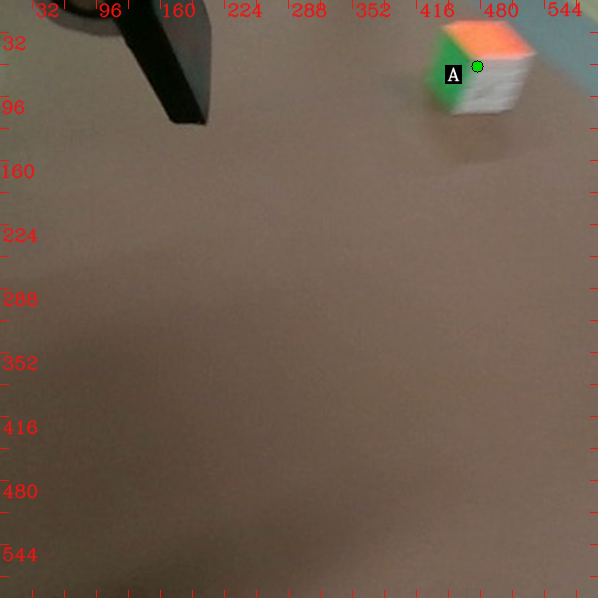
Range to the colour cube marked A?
65.3 cm
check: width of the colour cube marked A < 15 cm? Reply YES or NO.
YES
